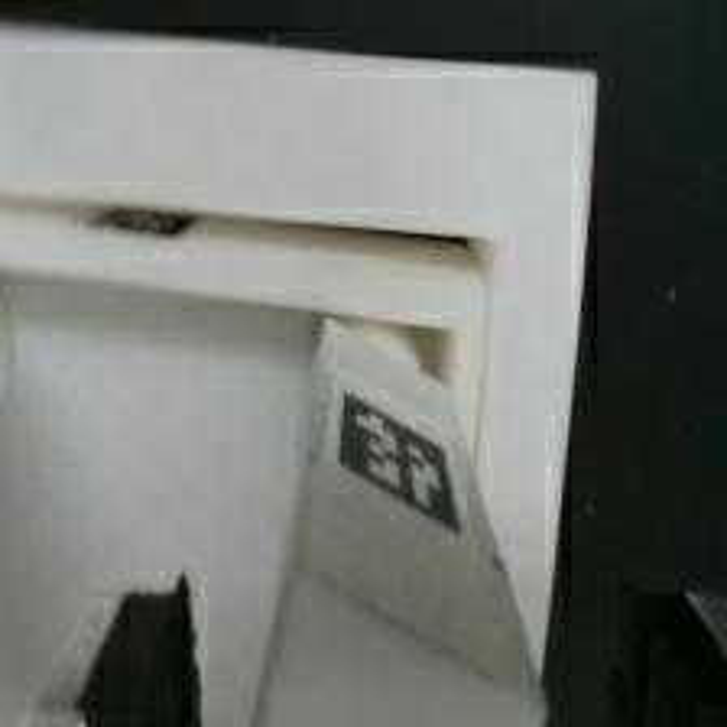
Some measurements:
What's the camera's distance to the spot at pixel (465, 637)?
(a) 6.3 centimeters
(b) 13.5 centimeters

a

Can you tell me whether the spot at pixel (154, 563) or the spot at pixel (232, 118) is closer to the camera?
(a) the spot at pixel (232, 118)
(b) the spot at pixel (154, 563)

a

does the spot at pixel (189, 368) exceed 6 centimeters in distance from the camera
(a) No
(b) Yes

b

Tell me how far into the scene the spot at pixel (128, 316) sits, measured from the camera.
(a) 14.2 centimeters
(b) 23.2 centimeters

a

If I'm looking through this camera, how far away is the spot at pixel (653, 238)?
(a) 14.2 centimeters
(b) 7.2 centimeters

a

